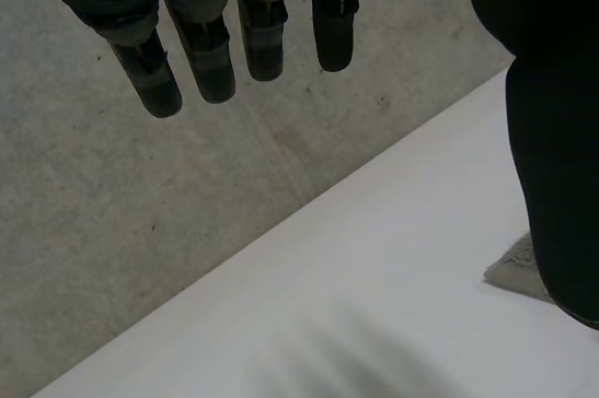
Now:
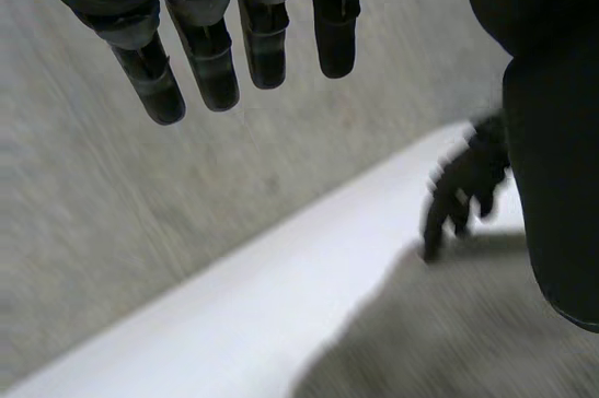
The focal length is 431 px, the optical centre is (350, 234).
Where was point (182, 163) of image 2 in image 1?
[297, 83]
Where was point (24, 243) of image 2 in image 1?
[163, 166]
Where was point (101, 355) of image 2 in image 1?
[242, 270]
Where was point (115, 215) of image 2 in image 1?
[239, 138]
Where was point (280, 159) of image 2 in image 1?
[390, 76]
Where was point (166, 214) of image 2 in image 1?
[285, 137]
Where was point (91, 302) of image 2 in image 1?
[223, 224]
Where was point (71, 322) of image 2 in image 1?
[207, 243]
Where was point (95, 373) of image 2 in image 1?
[243, 282]
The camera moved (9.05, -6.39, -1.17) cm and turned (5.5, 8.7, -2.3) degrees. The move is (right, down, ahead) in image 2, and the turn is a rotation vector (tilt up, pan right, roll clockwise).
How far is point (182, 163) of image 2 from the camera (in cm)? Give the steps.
Match in image 1: (297, 83)
Lens distortion: small
Corrected for the turn = (297, 83) rotated by (-5.5, -8.7, 2.3) degrees = (237, 121)
Disparity in x = 237 - 182 = 55 px
Pixels from centre = 237 - 350 = -113 px
Depth = (focal length · move right - pixels from centre · move ahead) / disparity = (431 · 9.05 - (-113) · (-1.17)) / 55 = (3900.55 - 132.21) / 55 = 3768.34 / 55 = 68.5 cm
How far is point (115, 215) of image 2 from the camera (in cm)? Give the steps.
Match in image 1: (239, 138)
Lens distortion: small
Corrected for the turn = (239, 138) rotated by (-5.5, -8.7, 2.3) degrees = (172, 171)
Disparity in x = 172 - 115 = 57 px
Pixels from centre = 172 - 350 = -178 px
Depth = (focal length · move right - pixels from centre · move ahead) / disparity = (431 · 9.05 - (-178) · (-1.17)) / 57 = (3900.55 - 208.26) / 57 = 3692.29 / 57 = 64.8 cm
